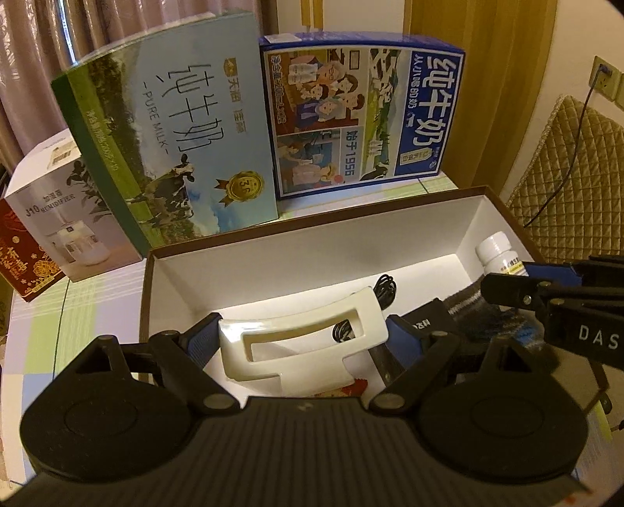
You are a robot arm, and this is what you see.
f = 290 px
Please report the distance between the lens and pixel (x=406, y=396). (in cm) No need to be exact. Number only.
6

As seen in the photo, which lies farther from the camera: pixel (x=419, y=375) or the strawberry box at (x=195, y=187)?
Not visible

Which is closest to the camera between the open box at (x=312, y=250) and pixel (x=380, y=334)?
pixel (x=380, y=334)

how far away is pixel (x=367, y=95) from the camera in this shot
(in cm) No need to be exact. Number only.
33

